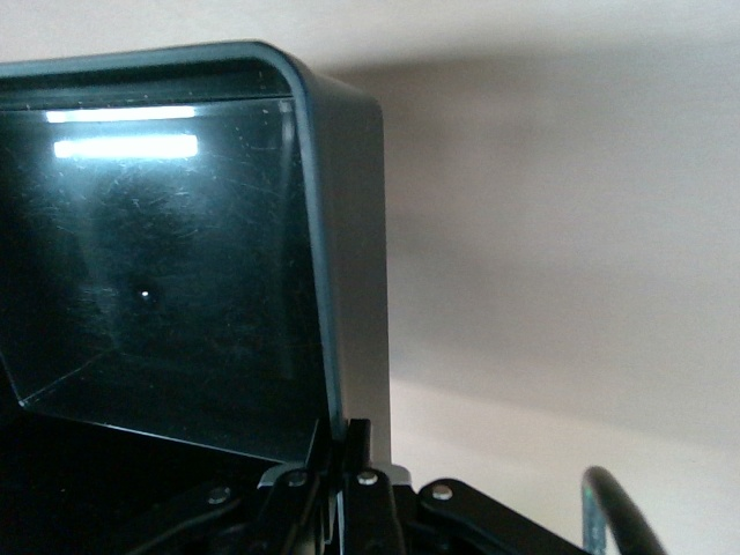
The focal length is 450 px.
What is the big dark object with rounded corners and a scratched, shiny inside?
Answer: It looks like an empty black plastic bin or box.
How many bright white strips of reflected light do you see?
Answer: Two
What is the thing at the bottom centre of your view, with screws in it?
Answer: Your black gripper
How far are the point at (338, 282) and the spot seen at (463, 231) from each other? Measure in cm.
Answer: 21.0 centimetres
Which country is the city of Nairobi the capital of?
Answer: Nairobi is the capital of Kenya.
